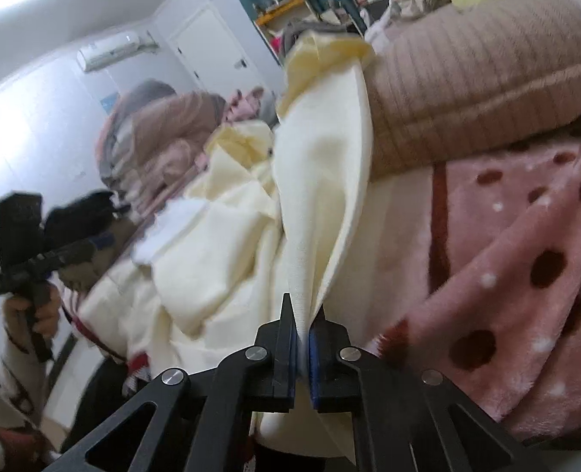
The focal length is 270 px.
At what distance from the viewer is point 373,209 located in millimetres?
183

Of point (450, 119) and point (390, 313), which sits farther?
point (450, 119)

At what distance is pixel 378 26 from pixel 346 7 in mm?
1829

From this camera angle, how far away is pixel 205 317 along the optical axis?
0.656 feet

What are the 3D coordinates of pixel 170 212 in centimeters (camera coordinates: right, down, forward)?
(-16.4, -3.2, 33.8)

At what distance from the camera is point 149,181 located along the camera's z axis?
872 millimetres

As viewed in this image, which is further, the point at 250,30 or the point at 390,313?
the point at 250,30

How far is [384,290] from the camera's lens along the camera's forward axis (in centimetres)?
13.1

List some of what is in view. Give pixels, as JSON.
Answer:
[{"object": "pink dotted blanket", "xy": [539, 285]}, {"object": "yellow garment", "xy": [320, 181]}]

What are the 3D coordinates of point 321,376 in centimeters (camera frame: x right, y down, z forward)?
(0.9, 4.2, 7.1)

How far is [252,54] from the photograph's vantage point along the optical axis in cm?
270.6

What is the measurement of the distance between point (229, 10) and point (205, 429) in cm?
367.0

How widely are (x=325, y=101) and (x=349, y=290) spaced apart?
13.9 centimetres

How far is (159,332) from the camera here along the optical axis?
209 mm

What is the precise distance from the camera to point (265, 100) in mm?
710

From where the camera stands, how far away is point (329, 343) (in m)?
0.085

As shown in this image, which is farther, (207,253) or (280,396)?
(207,253)

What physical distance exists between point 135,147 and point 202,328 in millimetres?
940
